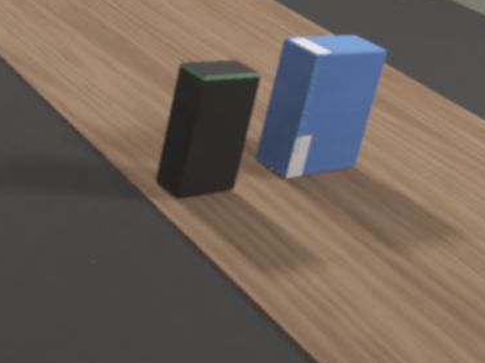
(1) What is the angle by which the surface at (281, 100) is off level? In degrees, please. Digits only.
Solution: 90
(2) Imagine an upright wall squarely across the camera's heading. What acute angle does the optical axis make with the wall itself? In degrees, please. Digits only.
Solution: 66
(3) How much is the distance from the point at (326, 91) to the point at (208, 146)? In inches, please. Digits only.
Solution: 2.5
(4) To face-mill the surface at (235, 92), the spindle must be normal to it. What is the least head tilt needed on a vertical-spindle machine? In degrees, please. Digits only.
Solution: 90
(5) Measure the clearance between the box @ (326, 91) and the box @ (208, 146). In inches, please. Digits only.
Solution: 1.2
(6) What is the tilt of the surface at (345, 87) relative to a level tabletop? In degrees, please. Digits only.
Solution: 90
